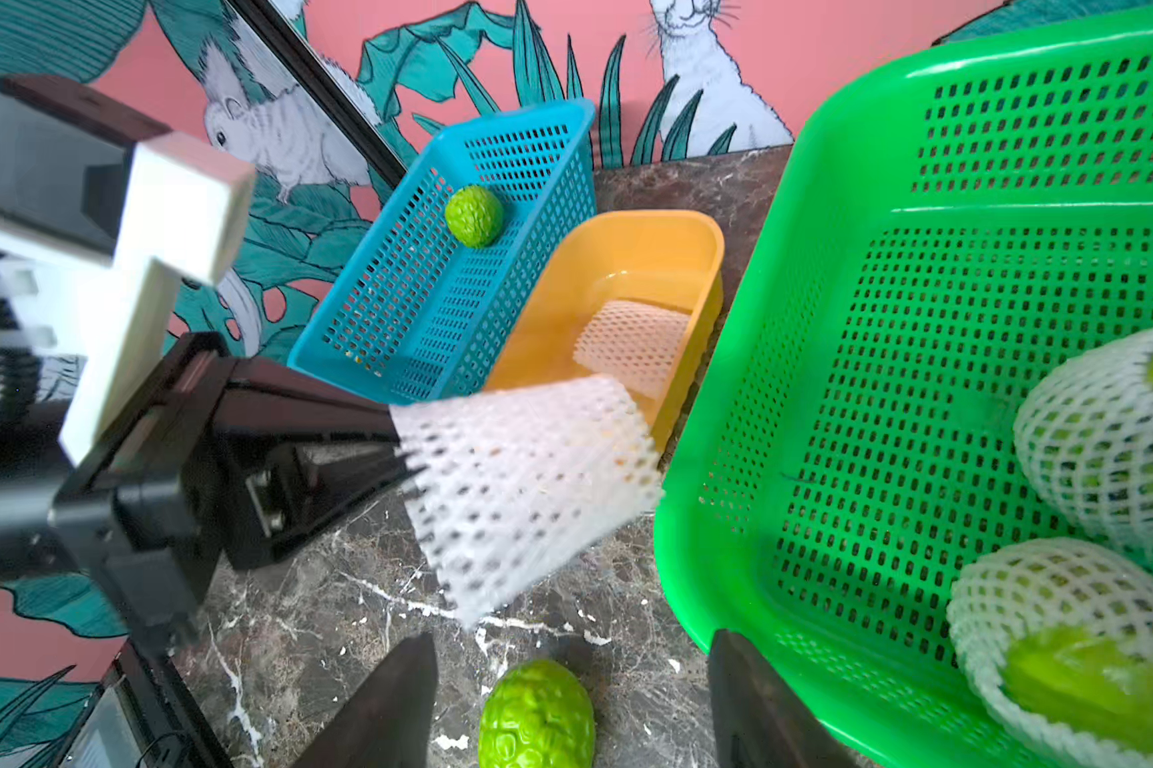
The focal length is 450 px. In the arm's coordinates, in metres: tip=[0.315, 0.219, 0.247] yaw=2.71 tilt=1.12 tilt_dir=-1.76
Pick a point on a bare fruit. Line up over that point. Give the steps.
Bare fruit: at (535, 728)
Where the gripper would land: (735, 708)
Error right in the image: about -0.103 m
Error up in the image: about -0.011 m
Image right, in the arm's axes = (cos(yaw), sin(yaw)) = (cos(2.71), sin(2.71)) = (-0.908, 0.418)
Image up, in the arm's axes = (-sin(yaw), cos(yaw)) = (-0.418, -0.908)
Move = error right * image right + error up * image up = -0.103 * (-0.908, 0.418) + (-0.011) * (-0.418, -0.908) = (0.098, -0.033) m
Target = tip + move = (0.315, 0.219) + (0.098, -0.033) = (0.413, 0.186) m
Length of the move = sqrt(0.098^2 + (-0.033)^2) = 0.103 m
Already lined up (within 0.02 m)? 0.103 >= 0.02, so no
